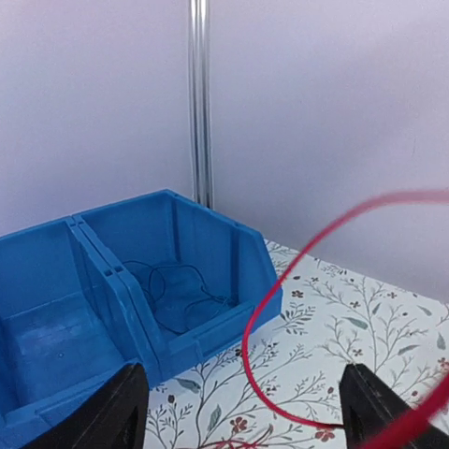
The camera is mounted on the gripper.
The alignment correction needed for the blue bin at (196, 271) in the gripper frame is 0.066m left and 0.166m down.
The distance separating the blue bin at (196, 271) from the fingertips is 0.352m.
